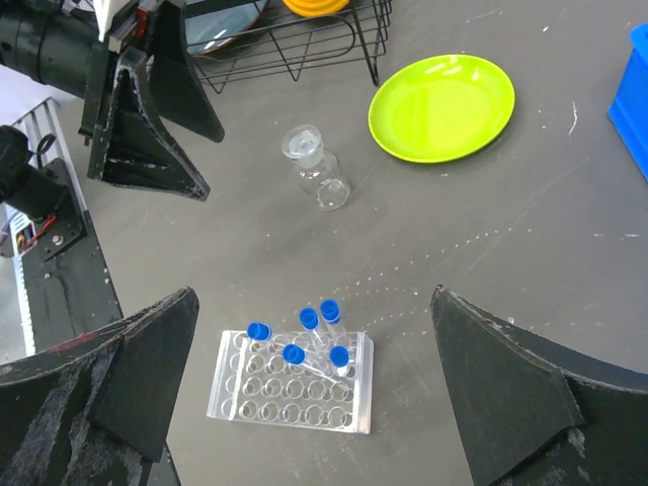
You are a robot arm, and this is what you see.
The remaining forward travel before the fingers are even with the blue bin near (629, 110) is 225 millimeters.
The lateral move that lines the hand up with the blue bin is 267 millimeters to the right.
The along-axis distance from the fingertips to the lime-green plate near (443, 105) works out to 319 millimeters.
